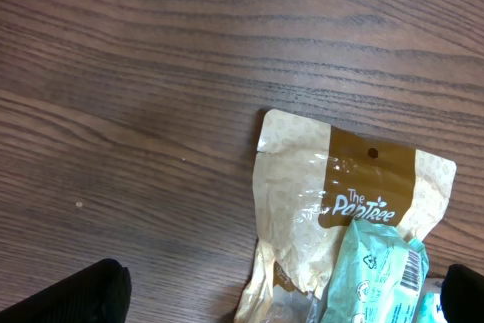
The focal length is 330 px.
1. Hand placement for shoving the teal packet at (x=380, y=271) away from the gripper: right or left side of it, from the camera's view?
left
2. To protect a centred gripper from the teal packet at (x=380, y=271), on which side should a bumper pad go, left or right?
right
